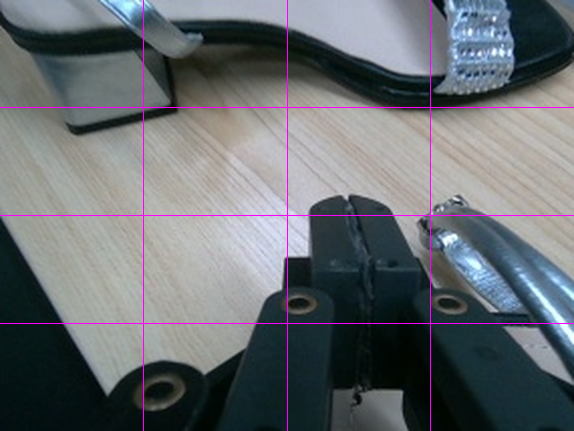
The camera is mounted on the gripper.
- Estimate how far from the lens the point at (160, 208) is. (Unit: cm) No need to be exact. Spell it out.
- Eighteen centimetres
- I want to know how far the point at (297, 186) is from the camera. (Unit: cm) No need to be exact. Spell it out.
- Eighteen centimetres
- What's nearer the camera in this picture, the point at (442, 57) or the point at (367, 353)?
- The point at (367, 353)
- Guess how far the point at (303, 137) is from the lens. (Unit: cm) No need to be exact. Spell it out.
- Nineteen centimetres
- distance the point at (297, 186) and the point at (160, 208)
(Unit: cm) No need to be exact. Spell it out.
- Six centimetres
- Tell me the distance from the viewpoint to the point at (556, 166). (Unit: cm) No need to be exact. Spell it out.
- Eighteen centimetres
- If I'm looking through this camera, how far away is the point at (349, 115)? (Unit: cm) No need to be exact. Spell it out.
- Twenty centimetres
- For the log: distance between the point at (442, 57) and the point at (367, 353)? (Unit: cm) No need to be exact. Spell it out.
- Fifteen centimetres
